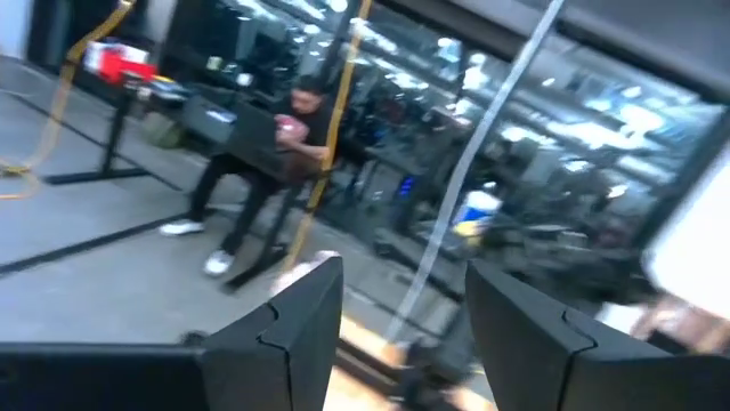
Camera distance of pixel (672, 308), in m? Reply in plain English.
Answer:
From the viewpoint of this photo, pixel (672, 308) is 3.01 meters away.
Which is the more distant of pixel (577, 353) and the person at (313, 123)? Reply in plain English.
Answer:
For pixel (577, 353) versus the person at (313, 123), the deeper object is the person at (313, 123).
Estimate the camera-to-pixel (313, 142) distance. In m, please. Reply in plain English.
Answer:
Pixel (313, 142) is at a depth of 2.74 meters.
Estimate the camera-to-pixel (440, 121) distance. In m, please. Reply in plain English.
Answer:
Seen from the camera, pixel (440, 121) lies at a depth of 3.52 meters.
